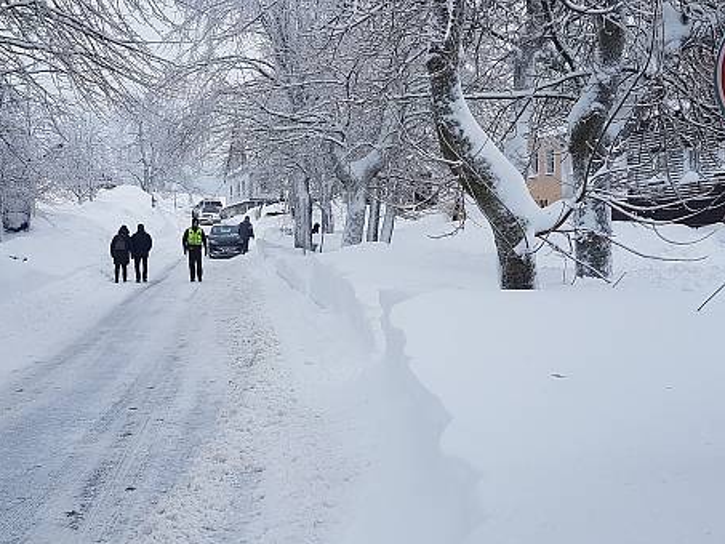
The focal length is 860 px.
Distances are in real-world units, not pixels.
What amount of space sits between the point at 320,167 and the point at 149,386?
2158 centimetres

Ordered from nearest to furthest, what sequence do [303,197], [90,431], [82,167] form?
[90,431]
[303,197]
[82,167]

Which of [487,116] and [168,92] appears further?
[487,116]

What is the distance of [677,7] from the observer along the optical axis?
1064 cm

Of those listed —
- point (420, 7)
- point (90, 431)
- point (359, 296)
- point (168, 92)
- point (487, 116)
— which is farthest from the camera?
point (487, 116)

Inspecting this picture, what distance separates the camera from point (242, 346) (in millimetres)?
11073

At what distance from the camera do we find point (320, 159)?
27.8 m

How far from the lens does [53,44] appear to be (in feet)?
48.0

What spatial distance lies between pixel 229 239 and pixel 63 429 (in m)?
30.1

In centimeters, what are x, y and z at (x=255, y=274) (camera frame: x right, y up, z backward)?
(-318, -7, -2527)

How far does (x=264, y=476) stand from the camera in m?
5.42

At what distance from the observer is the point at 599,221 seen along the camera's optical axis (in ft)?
47.7

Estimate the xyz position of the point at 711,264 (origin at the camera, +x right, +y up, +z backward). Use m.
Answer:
(8.09, 0.17, -20.30)

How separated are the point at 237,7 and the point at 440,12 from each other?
49.5 feet

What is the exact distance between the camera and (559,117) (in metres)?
15.8

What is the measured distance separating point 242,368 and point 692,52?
6.93 meters

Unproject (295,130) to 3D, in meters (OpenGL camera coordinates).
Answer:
(-1.82, 3.82, -23.13)

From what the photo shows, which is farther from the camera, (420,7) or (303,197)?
(303,197)

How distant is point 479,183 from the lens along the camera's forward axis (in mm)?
10248

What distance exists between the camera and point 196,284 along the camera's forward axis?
21417 mm

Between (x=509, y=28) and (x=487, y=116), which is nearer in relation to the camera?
(x=509, y=28)

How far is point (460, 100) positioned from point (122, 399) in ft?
17.0

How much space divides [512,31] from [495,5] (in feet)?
6.46
